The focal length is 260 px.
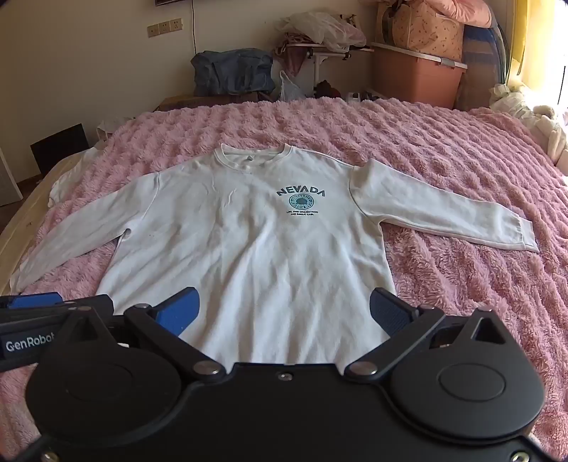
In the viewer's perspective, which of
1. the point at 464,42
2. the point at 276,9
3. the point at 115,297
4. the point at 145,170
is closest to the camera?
the point at 115,297

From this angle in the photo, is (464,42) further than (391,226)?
Yes

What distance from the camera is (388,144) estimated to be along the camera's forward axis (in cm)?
65.5

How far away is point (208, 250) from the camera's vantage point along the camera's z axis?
0.421 meters

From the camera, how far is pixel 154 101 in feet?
5.196

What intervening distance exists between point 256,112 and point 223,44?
3.248 feet

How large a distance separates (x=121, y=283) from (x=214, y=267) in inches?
6.47

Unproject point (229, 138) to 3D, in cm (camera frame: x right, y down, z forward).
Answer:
(-15.7, -25.2, 70.0)

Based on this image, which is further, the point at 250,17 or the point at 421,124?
the point at 250,17

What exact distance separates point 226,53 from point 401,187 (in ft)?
4.589

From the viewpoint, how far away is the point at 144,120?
2.799 feet

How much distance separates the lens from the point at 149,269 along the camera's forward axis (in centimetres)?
39.2

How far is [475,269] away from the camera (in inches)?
14.55

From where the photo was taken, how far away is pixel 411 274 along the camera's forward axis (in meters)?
0.378

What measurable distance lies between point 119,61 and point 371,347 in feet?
7.030

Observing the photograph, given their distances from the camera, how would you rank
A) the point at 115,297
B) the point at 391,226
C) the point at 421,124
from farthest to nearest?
the point at 421,124
the point at 391,226
the point at 115,297

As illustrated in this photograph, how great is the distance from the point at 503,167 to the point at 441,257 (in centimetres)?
49.8

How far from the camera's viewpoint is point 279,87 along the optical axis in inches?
62.54

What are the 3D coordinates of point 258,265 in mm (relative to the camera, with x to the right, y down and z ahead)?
(-40, 56, 394)

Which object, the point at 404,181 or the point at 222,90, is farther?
the point at 222,90

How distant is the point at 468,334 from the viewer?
61 millimetres

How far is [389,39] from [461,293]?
1.496 m

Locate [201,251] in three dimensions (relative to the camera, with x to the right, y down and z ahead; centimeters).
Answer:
(-13.8, 3.8, 41.8)
